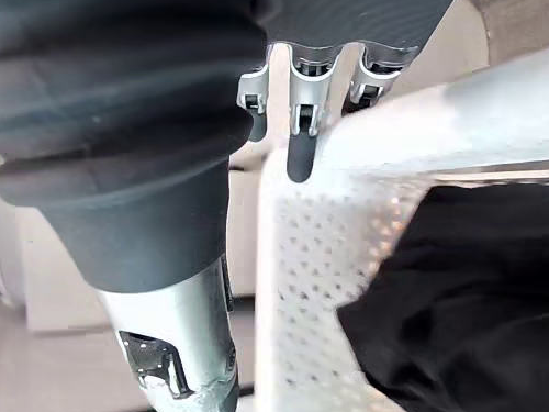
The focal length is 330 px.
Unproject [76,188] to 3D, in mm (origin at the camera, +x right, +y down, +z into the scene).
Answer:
(-30, -3, 48)

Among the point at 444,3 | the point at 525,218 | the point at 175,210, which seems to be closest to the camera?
the point at 175,210

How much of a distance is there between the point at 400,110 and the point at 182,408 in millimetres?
106

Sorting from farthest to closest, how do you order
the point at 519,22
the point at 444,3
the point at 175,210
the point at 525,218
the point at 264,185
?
the point at 519,22 > the point at 264,185 > the point at 525,218 > the point at 444,3 > the point at 175,210

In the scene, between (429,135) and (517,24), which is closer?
(429,135)

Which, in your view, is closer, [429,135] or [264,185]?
[429,135]

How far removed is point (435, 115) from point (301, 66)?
4.5 cm

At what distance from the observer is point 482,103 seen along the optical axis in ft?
0.28

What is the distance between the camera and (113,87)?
0.142ft

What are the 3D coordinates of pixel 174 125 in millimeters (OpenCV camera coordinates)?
(-15, -12, 50)

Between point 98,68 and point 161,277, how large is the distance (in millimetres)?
37

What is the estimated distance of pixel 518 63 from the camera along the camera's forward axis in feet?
0.26

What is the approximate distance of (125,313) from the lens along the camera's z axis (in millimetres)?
65

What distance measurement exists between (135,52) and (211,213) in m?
0.03

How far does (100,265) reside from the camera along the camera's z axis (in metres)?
0.06

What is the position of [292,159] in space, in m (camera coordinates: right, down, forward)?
(0.008, -0.022, 0.158)

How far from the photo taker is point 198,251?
0.206 ft

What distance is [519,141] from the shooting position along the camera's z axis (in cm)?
8.0

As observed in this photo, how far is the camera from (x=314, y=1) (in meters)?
0.07

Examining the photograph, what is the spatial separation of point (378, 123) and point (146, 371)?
0.344ft

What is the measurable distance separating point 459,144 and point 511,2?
760 millimetres

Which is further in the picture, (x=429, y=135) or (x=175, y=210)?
(x=429, y=135)

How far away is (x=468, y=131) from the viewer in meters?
0.09
